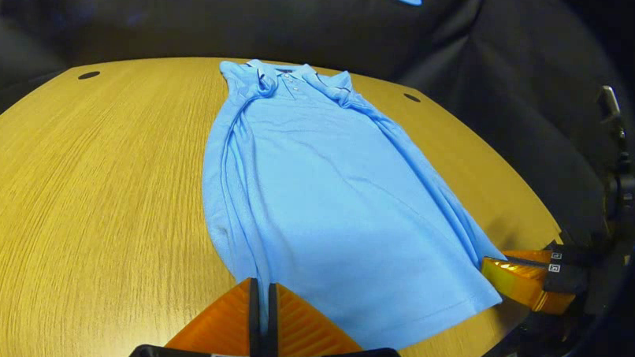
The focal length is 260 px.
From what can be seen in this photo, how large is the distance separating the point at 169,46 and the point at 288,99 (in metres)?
0.40

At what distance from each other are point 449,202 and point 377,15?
2.105 ft

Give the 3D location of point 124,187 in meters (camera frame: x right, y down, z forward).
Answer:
(-0.157, 0.007, 0.162)

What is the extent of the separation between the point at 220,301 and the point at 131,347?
6.7 cm

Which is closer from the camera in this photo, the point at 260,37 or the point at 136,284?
the point at 136,284

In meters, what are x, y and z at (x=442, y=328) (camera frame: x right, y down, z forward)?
(0.100, 0.120, 0.138)

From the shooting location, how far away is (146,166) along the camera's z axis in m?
0.19

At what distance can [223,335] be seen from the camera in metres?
0.08

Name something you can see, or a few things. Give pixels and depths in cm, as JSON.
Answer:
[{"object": "wooden table", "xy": [79, 216], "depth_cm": 12.5}, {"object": "light blue polo shirt", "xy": [331, 216], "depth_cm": 19.9}]

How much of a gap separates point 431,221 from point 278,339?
20.1cm

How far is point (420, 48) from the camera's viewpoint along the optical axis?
688 mm

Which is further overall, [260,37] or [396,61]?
[396,61]

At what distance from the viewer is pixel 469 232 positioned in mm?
223

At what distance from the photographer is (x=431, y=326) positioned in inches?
5.44

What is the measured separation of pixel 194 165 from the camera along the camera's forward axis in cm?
20.8

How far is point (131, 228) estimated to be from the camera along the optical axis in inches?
5.42

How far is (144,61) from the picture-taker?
433 millimetres

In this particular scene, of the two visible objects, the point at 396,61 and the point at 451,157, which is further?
the point at 396,61
